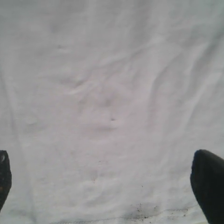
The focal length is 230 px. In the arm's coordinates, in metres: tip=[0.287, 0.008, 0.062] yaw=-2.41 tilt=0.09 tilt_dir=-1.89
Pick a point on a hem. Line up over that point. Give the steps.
Hem: pixel (147, 215)
Going straight down, the gripper lands at: (92, 113)
Gap right in the picture ≈ 0.056 m
Gap up in the picture ≈ -0.110 m
Picture right, in the arm's axes = (cos(yaw), sin(yaw)) = (cos(-2.41), sin(-2.41)) = (-0.744, -0.668)
Picture up, in the arm's axes = (-sin(yaw), cos(yaw)) = (0.668, -0.744)
Move = gap right · picture right + gap up · picture up = 0.056 · (-0.744, -0.668) + (-0.110) · (0.668, -0.744) = (-0.115, 0.044) m
Target = tip + move = (0.287, 0.008) + (-0.115, 0.044) = (0.172, 0.052) m
Length of the move = √((-0.115)² + 0.044²) = 0.123 m
Already lined up (within 0.02 m)? 0.123 ≥ 0.02, so no
